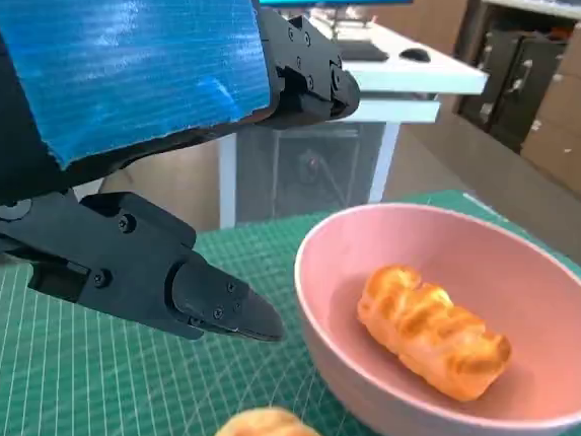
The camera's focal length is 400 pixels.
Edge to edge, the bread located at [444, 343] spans 59 millimetres.
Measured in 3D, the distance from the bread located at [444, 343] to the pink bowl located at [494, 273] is 87 millimetres.
